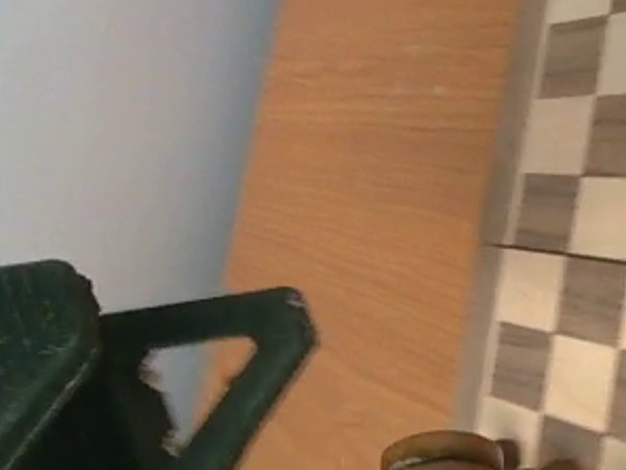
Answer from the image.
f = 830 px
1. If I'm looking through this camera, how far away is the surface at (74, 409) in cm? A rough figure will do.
21
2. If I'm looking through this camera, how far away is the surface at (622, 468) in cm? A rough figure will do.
26
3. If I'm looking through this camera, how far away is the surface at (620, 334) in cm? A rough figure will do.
26
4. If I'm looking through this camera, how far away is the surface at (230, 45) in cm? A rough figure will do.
65
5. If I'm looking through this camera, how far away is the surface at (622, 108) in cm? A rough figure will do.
28
